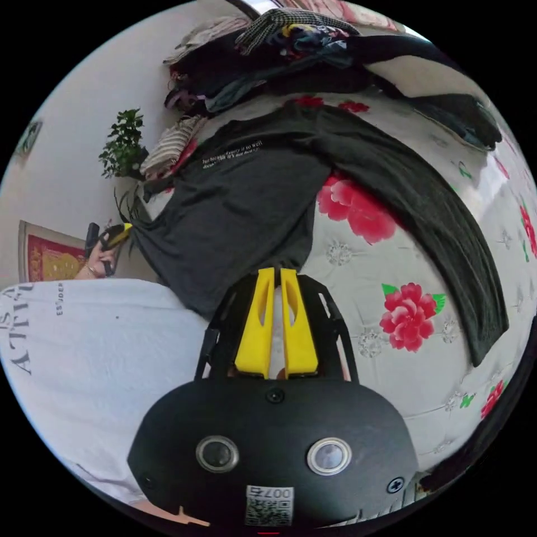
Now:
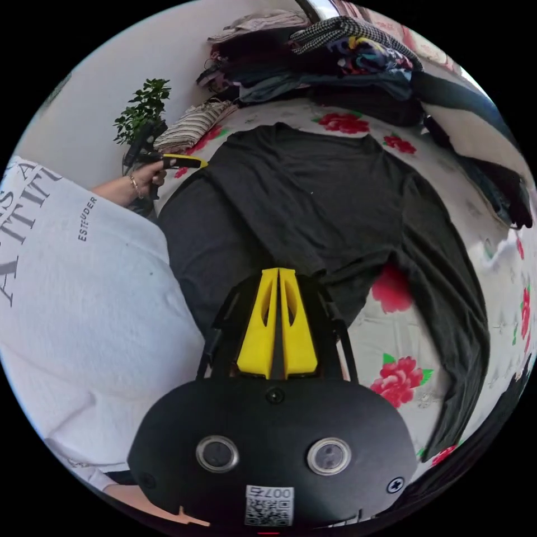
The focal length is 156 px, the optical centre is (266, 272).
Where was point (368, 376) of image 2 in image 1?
[373, 314]
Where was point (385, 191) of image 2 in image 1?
[342, 147]
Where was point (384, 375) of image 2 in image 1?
[391, 308]
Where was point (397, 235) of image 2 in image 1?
[361, 176]
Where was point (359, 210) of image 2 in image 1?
[323, 168]
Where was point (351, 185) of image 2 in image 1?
[312, 152]
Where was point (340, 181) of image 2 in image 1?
[302, 152]
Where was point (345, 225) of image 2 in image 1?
[313, 183]
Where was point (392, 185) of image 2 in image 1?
[348, 141]
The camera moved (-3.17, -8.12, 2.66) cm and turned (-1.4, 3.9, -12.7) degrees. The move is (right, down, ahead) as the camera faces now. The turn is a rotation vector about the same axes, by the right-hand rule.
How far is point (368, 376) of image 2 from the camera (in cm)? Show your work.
Match in image 1: (373, 314)
Lens distortion: too large to triangulate
Estimated depth: about 19.3 cm
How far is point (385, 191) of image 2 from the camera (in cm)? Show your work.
Match in image 1: (342, 147)
Lens distortion: too large to triangulate
Estimated depth: about 24.8 cm
